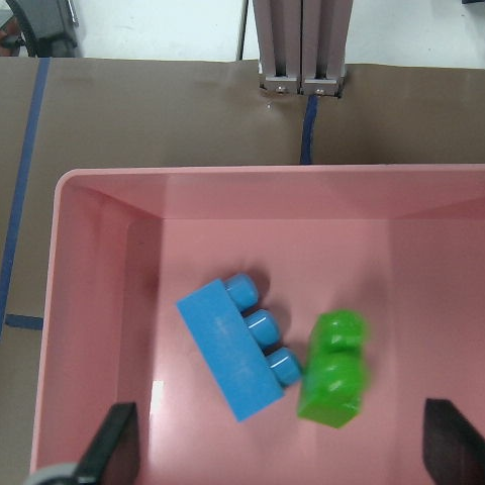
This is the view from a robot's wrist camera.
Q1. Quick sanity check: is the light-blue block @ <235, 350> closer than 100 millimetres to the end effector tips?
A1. No.

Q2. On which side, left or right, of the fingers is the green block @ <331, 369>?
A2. right

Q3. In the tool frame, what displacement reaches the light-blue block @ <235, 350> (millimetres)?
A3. It's 18 millimetres to the left, 38 millimetres down and 171 millimetres forward.

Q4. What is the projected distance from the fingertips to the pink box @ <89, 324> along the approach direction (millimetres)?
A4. About 171 millimetres along the axis.

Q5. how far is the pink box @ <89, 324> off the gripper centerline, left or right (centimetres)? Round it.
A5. Estimate: 12 centimetres to the left.

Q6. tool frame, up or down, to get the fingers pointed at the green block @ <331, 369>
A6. In the gripper's frame, pointing straight at the green block @ <331, 369> requires the gripper to move down.

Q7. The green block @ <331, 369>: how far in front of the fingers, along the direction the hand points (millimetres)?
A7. Looks like 137 millimetres.

